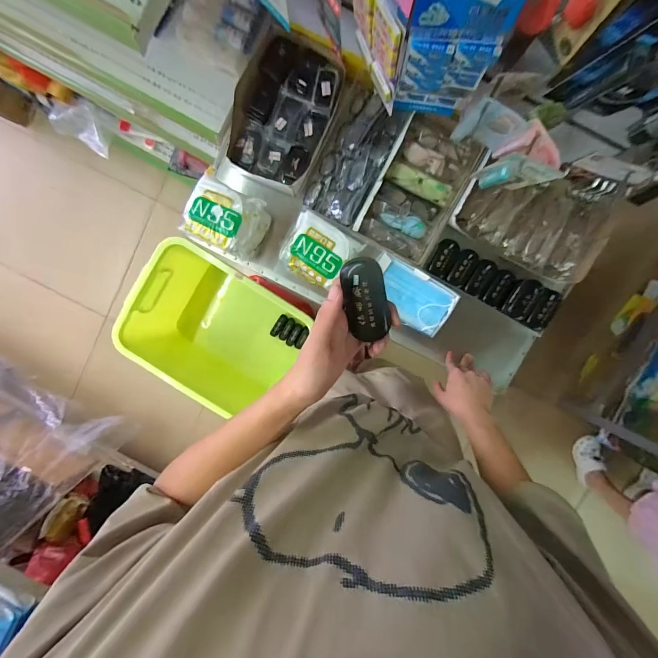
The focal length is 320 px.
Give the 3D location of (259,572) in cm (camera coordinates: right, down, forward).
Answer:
(-5.0, 17.7, 23.2)

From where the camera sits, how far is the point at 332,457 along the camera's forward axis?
1.100 ft

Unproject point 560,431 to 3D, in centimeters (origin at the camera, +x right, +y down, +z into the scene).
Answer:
(123.8, 54.6, 171.0)

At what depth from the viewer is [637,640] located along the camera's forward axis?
0.258 m

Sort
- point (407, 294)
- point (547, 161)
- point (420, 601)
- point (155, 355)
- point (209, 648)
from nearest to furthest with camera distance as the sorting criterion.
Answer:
point (209, 648), point (420, 601), point (547, 161), point (407, 294), point (155, 355)

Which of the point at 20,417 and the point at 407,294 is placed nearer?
the point at 407,294

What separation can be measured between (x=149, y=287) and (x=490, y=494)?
948 mm

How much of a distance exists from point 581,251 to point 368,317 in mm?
588

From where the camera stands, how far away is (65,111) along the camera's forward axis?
131.4cm

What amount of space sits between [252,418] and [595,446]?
1.749m

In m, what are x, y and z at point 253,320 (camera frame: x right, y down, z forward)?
(-0.313, -0.036, 1.322)

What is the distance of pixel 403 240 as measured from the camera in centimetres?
67.7

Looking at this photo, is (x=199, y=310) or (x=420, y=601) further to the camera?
(x=199, y=310)

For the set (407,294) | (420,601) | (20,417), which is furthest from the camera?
(20,417)

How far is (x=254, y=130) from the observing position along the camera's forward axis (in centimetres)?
67.3

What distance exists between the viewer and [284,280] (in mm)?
724

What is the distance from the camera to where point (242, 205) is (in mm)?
617

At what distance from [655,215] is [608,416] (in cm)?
92.9

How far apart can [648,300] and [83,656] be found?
6.119 feet

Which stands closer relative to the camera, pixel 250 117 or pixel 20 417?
pixel 250 117

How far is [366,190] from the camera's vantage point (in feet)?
2.154

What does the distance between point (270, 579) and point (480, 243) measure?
690 mm

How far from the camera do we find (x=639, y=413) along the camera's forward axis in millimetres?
1273
